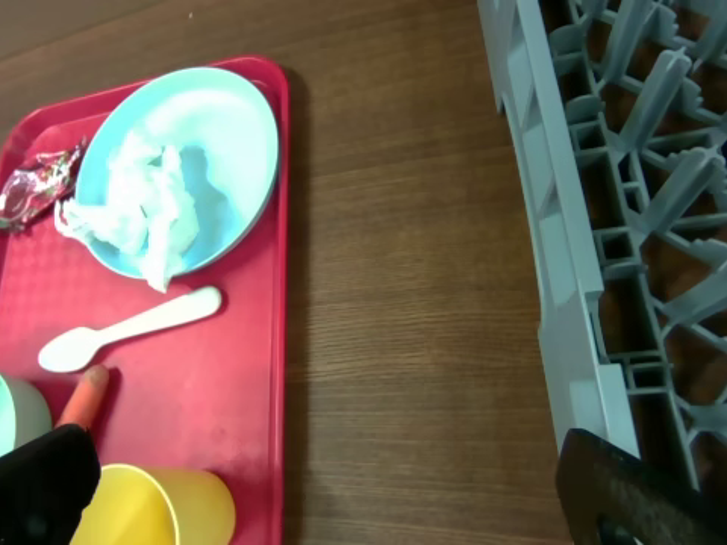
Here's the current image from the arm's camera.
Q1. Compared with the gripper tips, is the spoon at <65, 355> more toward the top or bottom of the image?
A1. The spoon at <65, 355> is closer to the top edge than the gripper tips.

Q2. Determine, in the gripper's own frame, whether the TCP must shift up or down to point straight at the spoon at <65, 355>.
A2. For pointing at the spoon at <65, 355>, the required vertical shift in the gripper's own frame is down.

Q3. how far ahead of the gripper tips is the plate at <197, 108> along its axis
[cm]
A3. Around 37 centimetres to go.

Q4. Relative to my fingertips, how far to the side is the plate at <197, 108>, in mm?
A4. My estimate is 109 millimetres to the left.

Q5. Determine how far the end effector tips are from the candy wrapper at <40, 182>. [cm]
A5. Around 45 centimetres to the candy wrapper at <40, 182>.

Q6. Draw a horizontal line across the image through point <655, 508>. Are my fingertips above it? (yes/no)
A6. Yes.

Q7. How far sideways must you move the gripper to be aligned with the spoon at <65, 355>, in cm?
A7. Maybe 20 centimetres to the left.

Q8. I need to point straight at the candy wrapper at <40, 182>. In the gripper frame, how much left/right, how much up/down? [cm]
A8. The gripper should go 26 centimetres to the left and 4 centimetres down.

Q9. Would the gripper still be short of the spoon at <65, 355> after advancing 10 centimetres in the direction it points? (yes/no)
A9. Yes.

